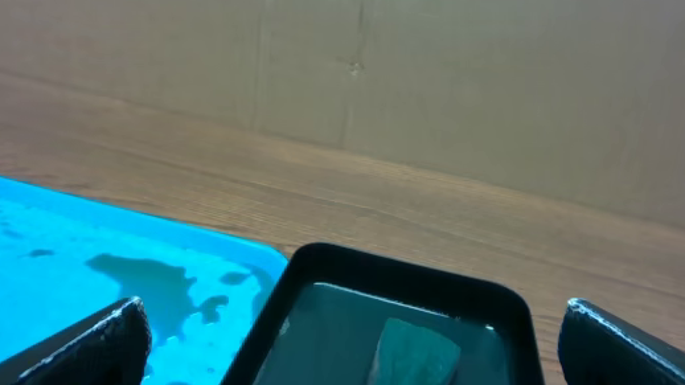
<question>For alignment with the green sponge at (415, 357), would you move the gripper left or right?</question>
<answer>right</answer>
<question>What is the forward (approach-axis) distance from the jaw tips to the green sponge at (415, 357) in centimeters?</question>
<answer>13.2</answer>
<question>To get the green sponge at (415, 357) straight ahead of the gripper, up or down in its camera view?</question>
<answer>down</answer>
